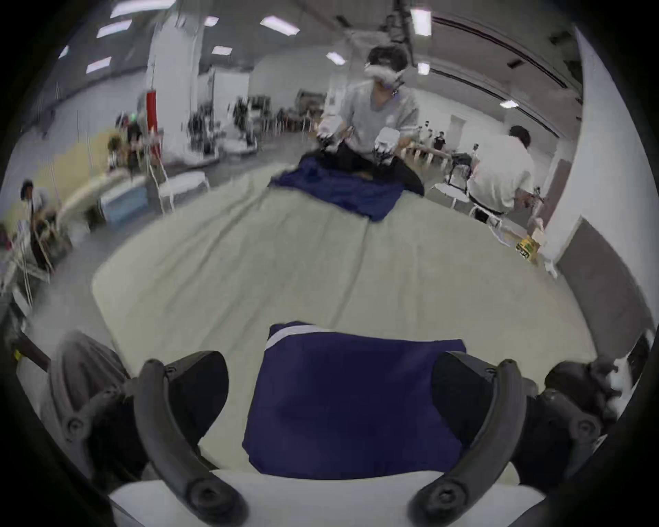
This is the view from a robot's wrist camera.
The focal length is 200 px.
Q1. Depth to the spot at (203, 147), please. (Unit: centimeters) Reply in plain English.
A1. The spot at (203, 147) is at a depth of 240.6 centimeters.

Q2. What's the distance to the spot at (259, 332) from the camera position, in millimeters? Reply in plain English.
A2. From the lens, the spot at (259, 332) is about 313 millimeters away.

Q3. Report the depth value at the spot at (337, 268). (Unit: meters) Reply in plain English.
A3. The distance between the lens and the spot at (337, 268) is 0.448 meters.

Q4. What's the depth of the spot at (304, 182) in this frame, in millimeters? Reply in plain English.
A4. Seen from the camera, the spot at (304, 182) lies at a depth of 798 millimeters.

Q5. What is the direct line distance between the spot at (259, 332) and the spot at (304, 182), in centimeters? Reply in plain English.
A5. In the real scene, the spot at (259, 332) and the spot at (304, 182) are separated by 68.0 centimeters, point to point.

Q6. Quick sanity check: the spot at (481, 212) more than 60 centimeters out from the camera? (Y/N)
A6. Y.

